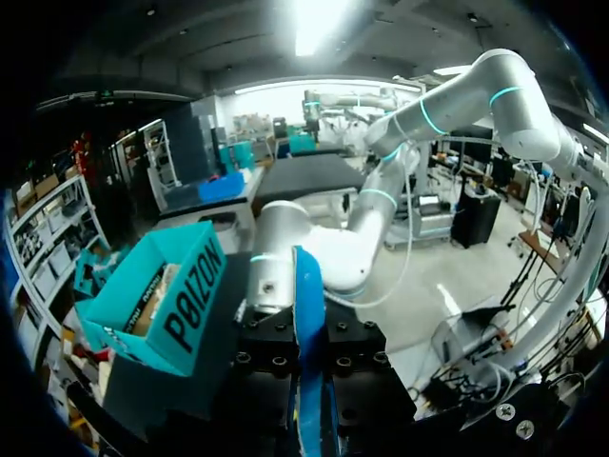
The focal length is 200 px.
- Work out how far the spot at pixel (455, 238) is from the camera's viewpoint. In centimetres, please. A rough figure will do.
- Somewhere near 170 centimetres.
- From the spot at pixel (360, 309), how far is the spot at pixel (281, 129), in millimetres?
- About 4275 millimetres.
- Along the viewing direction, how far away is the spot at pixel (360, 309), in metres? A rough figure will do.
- The camera is 1.23 metres from the spot at pixel (360, 309).
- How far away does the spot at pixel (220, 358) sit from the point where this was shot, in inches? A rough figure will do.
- The depth is 13 inches.
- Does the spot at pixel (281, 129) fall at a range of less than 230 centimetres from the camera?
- No
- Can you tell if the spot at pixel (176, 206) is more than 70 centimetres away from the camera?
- Yes
